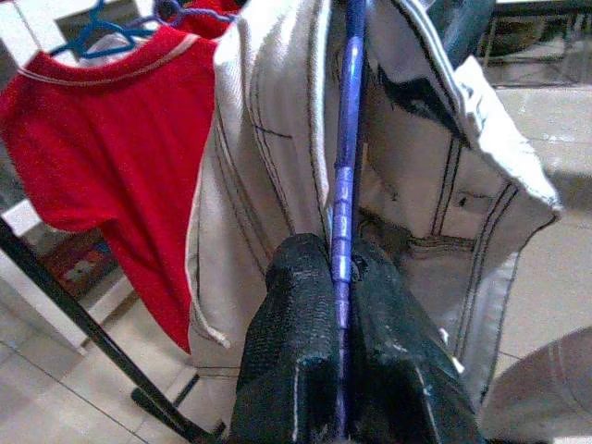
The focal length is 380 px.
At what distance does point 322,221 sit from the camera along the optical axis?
0.319 ft

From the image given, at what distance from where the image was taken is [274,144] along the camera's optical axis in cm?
10.7

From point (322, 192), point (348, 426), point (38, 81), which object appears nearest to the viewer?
point (348, 426)

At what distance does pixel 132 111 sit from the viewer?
1.737 ft

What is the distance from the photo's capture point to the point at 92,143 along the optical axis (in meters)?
0.550

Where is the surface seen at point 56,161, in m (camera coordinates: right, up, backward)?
(-0.355, 0.088, -0.553)

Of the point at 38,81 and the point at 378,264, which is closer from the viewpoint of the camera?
the point at 378,264

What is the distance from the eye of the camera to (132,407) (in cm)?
92.5

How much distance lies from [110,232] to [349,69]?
65.3 centimetres

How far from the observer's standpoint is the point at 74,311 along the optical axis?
542mm

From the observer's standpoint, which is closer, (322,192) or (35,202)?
(322,192)

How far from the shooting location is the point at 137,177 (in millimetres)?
586

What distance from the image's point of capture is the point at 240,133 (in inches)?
4.95

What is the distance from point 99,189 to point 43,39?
0.445 m

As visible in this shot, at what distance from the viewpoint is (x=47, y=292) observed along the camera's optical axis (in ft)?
1.660

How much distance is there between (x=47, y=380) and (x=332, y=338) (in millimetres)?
1223

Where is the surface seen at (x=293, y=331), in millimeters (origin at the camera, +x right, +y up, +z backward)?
(-1, -18, -61)

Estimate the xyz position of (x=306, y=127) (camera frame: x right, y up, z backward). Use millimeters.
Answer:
(2, 24, -96)

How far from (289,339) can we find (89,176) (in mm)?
612

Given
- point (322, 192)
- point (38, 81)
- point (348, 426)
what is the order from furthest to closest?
point (38, 81) > point (322, 192) > point (348, 426)

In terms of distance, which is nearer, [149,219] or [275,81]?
[275,81]

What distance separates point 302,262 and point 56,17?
3.252ft

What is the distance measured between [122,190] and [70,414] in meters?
0.690
